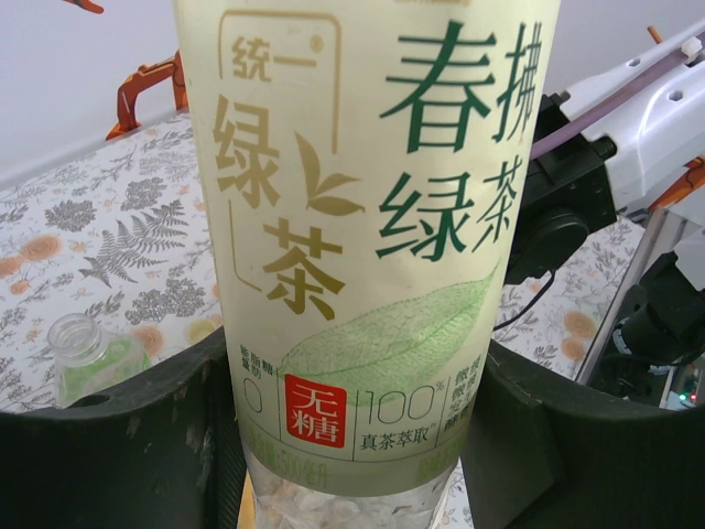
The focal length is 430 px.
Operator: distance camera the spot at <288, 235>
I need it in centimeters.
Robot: Roughly 6.4cm from the viewpoint.
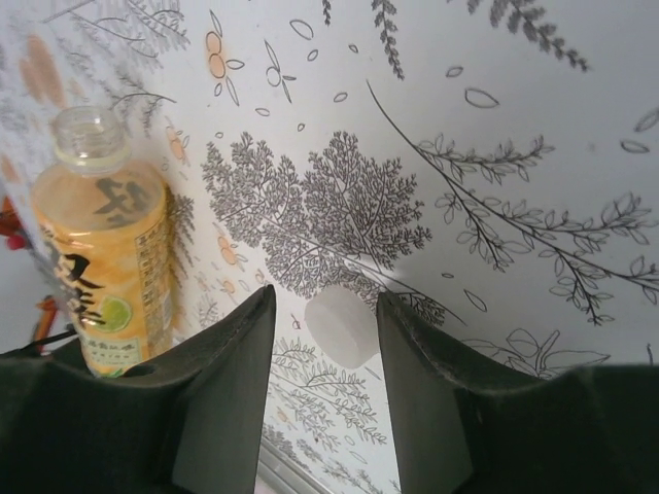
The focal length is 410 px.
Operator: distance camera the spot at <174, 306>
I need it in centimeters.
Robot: Roughly 30.6cm from the viewpoint.
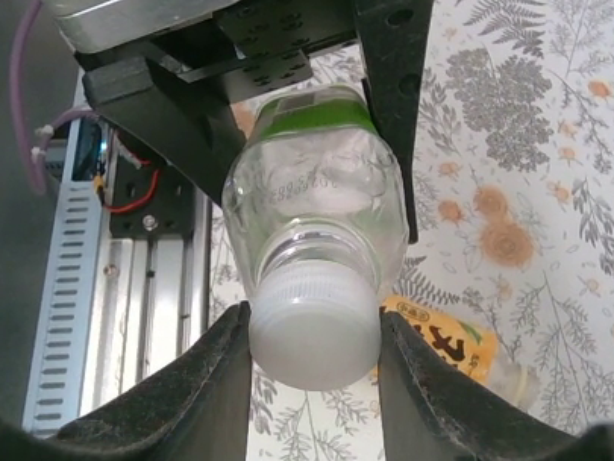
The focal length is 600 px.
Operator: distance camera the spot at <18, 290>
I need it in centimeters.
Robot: Roughly 49.0cm from the viewpoint.
